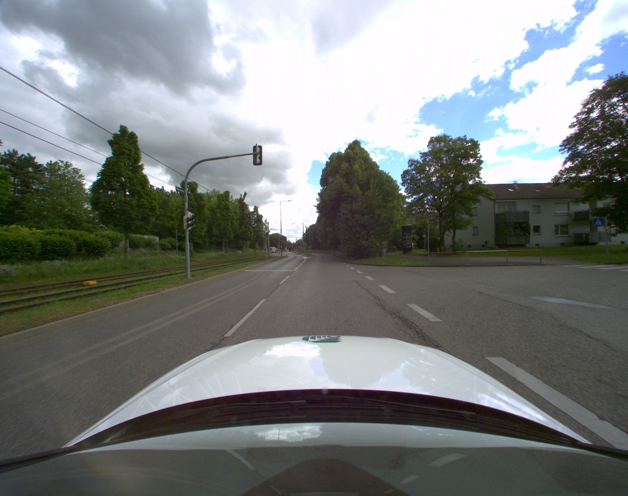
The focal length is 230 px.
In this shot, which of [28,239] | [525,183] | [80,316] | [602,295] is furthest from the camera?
[525,183]

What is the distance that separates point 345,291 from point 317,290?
1018mm

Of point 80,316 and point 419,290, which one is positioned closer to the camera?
point 80,316

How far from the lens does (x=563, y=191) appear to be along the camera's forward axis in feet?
92.1

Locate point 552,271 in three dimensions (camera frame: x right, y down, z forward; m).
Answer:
(12.33, 1.27, 12.36)

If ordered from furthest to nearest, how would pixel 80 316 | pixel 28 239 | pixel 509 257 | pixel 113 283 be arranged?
pixel 509 257
pixel 28 239
pixel 113 283
pixel 80 316

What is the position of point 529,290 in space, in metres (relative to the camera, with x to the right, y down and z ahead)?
(6.82, 1.39, 7.60)

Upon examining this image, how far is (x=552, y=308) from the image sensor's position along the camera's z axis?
5.50 meters

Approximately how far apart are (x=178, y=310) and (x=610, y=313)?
994cm

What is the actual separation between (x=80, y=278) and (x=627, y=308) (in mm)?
23376

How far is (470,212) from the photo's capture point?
2969 centimetres

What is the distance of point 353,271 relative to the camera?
15.0 m

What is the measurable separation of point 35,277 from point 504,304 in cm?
2095

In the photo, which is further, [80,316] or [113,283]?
[113,283]

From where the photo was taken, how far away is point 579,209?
29188mm

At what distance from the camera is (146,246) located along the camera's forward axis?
29941mm

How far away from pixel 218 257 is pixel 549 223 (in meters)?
44.2

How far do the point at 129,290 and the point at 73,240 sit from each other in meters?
16.8

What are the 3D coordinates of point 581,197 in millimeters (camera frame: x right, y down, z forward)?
(27837, -5121, 24868)

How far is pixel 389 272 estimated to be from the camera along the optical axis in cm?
1401

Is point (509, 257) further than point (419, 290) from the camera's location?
Yes

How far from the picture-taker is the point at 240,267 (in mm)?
16829

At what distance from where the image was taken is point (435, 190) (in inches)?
1046
